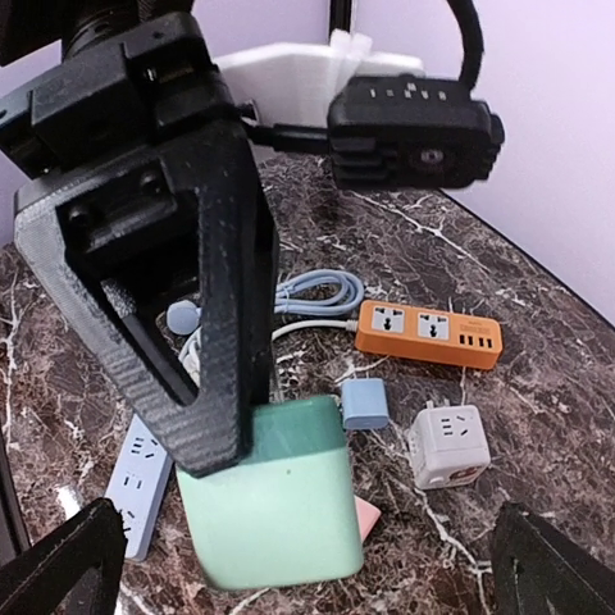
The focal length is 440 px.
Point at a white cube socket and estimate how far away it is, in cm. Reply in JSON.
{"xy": [446, 436], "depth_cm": 34.3}
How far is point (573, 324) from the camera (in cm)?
50.4
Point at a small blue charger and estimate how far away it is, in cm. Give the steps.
Position in the image: (364, 393)
Endpoints: (363, 380), (366, 428)
Size in the image = sqrt((366 - 363)**2 + (428 - 380)**2) = 48 px
Physical size ~ 4.6 cm
Distance = focal length * physical size / size in the image = 440 * 4.6 / 48 = 42.2 cm
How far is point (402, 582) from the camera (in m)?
0.310
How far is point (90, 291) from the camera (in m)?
0.097
